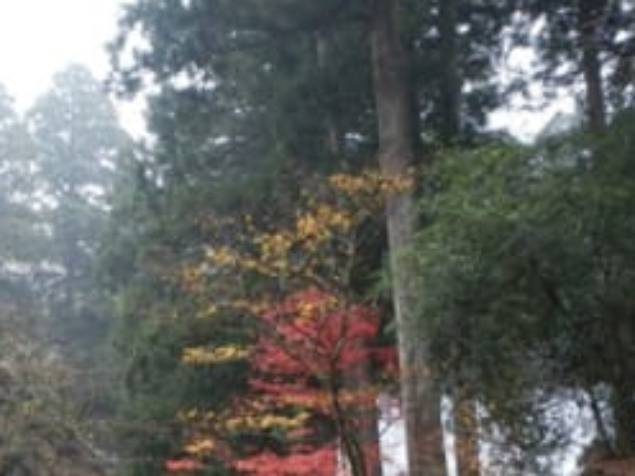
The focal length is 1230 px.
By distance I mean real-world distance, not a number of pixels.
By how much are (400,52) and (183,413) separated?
793 centimetres

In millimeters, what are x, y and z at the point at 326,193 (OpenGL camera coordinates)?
(137, 743, -20523)

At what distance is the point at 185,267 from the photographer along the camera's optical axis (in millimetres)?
21731

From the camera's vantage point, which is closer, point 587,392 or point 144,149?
point 587,392

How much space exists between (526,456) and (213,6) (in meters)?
9.16

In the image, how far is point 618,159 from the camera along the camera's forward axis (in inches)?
648

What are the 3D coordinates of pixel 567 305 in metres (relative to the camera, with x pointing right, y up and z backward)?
(3.18, -0.87, -15.92)

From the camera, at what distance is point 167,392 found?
931 inches

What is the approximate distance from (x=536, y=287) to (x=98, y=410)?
13918mm

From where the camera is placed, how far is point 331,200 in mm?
20573

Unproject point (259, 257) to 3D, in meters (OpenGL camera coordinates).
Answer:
(-1.00, -0.33, -21.07)

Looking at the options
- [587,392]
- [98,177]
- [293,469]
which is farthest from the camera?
[98,177]

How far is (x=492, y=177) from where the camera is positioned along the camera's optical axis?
1609 cm

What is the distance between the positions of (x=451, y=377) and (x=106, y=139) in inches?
1356

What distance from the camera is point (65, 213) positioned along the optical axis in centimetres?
4214

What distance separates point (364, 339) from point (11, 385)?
6.35 meters

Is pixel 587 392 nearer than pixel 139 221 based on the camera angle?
Yes

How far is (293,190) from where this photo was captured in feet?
71.8

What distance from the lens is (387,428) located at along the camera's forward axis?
2174 centimetres

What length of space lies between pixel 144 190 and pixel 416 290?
9230 millimetres

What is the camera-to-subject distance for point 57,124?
49.2m

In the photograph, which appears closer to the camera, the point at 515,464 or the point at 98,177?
the point at 515,464

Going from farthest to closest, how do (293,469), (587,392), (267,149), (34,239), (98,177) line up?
(98,177) > (34,239) > (267,149) > (293,469) > (587,392)
